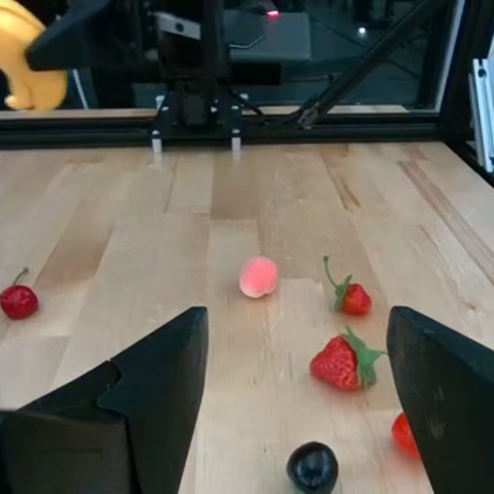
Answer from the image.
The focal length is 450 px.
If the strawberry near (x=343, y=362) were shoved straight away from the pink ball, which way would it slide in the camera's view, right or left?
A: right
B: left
A

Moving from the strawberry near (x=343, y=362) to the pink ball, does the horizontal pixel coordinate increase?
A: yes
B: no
B

